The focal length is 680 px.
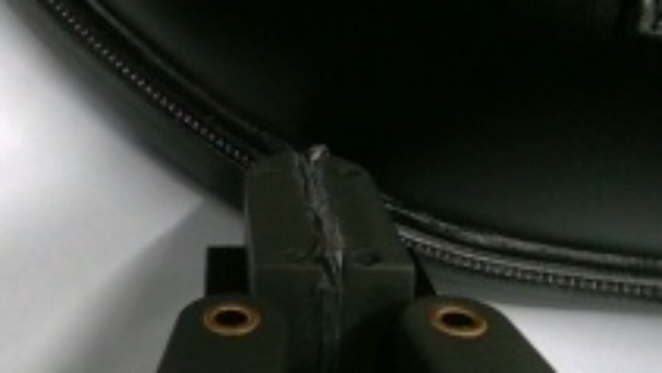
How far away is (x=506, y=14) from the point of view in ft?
0.392

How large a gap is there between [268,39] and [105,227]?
5.2 cm

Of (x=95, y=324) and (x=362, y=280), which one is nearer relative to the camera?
(x=362, y=280)

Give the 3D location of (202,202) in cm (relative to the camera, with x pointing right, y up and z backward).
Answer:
(-2.5, -0.3, -13.0)

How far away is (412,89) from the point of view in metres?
0.114

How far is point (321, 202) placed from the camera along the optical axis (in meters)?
0.093

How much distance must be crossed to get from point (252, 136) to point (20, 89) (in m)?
0.058

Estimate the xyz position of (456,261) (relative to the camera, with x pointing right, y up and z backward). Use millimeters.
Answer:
(20, -12, -115)

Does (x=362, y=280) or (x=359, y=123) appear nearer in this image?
(x=362, y=280)

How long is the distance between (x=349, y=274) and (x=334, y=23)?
0.060 metres

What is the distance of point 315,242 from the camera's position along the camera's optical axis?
0.084 m

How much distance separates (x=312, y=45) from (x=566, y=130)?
4.8 centimetres

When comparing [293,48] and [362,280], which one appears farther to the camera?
[293,48]

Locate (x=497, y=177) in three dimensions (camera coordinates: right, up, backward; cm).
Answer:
(2.6, 0.2, -11.2)

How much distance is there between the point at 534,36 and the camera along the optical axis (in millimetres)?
120

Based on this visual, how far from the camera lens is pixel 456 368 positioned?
0.224 feet

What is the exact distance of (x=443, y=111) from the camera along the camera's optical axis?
11.8 cm

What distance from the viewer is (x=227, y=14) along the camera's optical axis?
11.1 cm

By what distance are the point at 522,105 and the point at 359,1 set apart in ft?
0.113

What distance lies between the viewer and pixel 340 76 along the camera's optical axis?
0.109 metres
